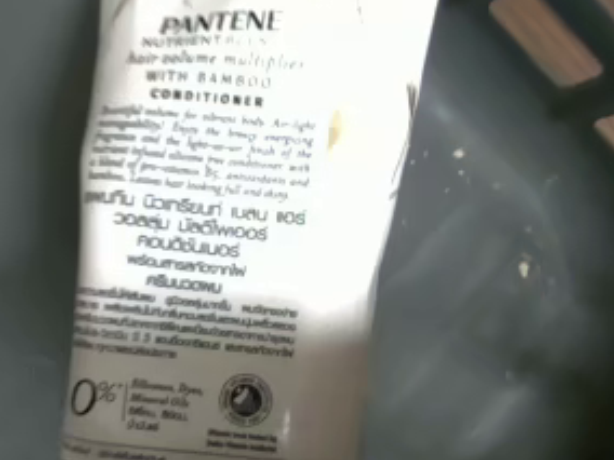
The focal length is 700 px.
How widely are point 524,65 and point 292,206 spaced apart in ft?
0.25

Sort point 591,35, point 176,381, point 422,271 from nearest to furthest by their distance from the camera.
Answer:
point 176,381, point 591,35, point 422,271

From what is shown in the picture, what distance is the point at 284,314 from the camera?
4.44 inches

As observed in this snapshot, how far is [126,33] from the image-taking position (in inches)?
4.70

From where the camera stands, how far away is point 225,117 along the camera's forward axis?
0.11 meters

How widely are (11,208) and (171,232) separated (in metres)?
0.06

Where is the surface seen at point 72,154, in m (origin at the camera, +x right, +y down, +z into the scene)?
(-0.052, -0.017, 0.151)

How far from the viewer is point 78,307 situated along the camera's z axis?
0.11 m

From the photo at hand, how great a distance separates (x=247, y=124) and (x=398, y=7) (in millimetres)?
32

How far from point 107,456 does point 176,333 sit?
2.2cm

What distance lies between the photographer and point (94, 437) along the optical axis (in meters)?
0.11

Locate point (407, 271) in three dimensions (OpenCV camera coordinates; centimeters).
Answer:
(2.3, 1.0, 17.1)

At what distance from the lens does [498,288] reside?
0.580ft

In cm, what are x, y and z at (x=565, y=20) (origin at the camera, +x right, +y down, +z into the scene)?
(5.1, -4.1, 14.5)

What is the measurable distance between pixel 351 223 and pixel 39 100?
0.08m

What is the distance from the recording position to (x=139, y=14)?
0.393 feet

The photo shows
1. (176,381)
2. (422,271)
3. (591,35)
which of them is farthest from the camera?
(422,271)

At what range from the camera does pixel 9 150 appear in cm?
14.7

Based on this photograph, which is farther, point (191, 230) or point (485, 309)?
point (485, 309)

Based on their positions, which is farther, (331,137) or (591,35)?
(591,35)

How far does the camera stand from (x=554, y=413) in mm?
175

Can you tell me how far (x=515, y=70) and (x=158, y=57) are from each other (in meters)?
0.09

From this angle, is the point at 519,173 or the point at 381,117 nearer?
the point at 381,117
